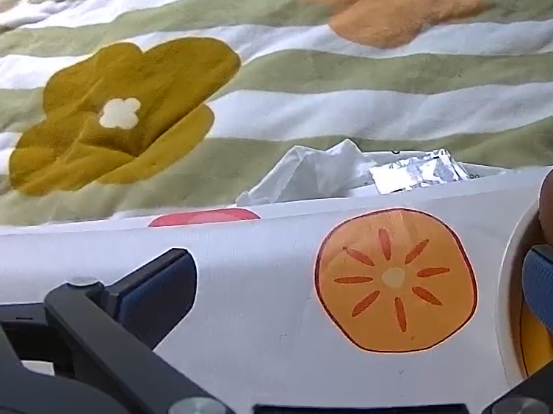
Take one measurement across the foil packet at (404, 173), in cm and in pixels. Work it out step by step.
Physical span ≈ 7.9 cm
Opposite edges: (373, 180), (459, 163)
Apparent span = √((459 − 373)² + (180 − 163)²) = 88 px
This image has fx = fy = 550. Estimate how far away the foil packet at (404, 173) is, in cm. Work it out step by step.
Depth = focal length × physical span ÷ apparent span = 550 × 7.9 ÷ 88 = 49.4 cm
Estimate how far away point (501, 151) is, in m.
0.58
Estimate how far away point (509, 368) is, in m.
0.21
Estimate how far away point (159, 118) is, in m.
0.59
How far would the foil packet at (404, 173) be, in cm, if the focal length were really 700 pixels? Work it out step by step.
Depth = focal length × physical span ÷ apparent span = 700 × 7.9 ÷ 88 = 62.8 cm
